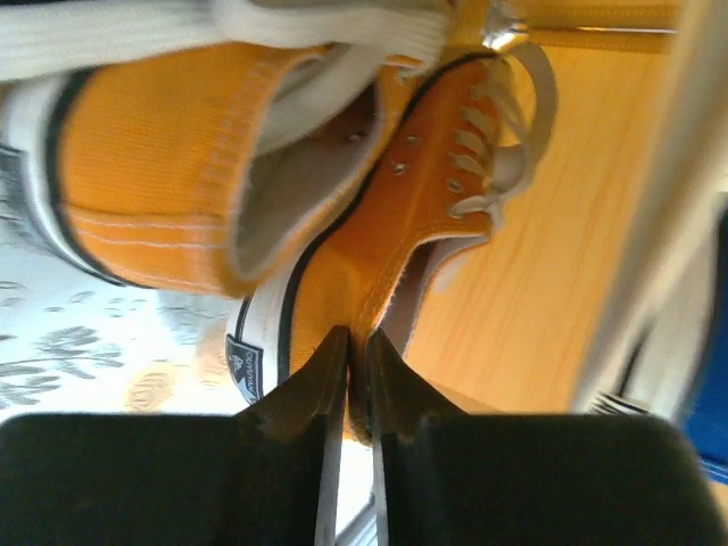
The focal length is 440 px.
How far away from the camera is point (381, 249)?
0.443 ft

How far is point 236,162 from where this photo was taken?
0.090m

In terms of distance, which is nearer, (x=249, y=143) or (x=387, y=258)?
(x=249, y=143)

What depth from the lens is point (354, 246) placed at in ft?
0.453

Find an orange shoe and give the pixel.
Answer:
(423, 211)

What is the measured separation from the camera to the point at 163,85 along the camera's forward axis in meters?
0.089

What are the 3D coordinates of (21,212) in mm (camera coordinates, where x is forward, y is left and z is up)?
(126, 99, 19)

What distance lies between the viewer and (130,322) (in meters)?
0.167

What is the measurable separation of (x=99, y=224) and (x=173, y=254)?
0.057ft

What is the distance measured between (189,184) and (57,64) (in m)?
0.034

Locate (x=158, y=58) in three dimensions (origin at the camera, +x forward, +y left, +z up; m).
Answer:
(0.089, 0.042, 0.045)

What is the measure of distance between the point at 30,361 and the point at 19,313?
17mm

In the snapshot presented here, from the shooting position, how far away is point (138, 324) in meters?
0.170

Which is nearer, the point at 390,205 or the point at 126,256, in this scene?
the point at 126,256

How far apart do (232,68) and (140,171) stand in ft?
0.092

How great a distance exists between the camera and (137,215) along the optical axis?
0.292 feet

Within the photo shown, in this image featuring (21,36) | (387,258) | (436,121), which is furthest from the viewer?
(436,121)

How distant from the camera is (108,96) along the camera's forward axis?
3.52 inches
